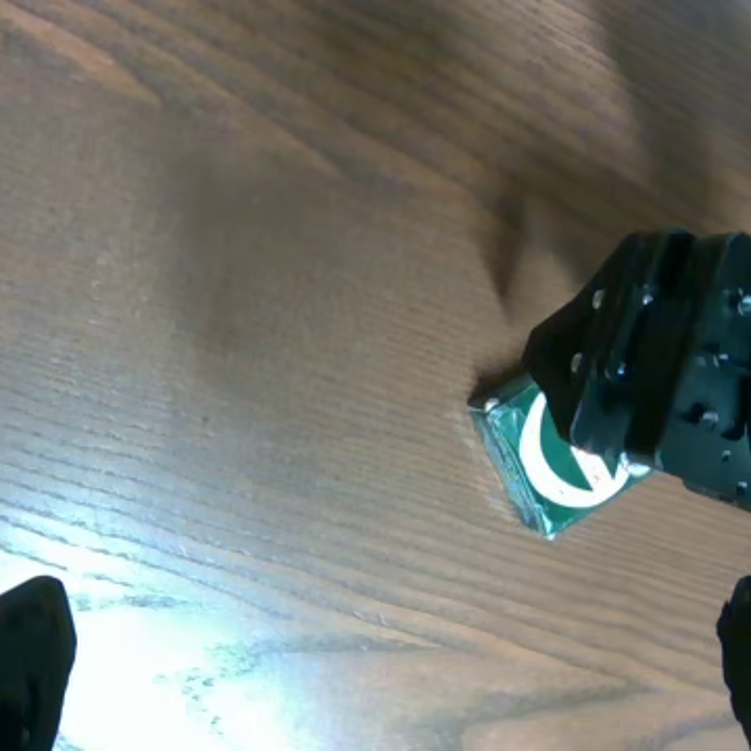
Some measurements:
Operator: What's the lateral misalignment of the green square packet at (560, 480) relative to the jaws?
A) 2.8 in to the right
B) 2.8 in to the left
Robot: A)
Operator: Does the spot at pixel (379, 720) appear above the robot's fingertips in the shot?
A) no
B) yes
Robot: A)
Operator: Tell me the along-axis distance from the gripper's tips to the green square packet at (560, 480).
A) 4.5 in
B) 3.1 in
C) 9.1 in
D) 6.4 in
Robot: D)
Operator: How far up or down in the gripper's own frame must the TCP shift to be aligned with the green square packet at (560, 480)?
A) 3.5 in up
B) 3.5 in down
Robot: B)
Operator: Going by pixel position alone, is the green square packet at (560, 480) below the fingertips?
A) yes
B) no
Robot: B)
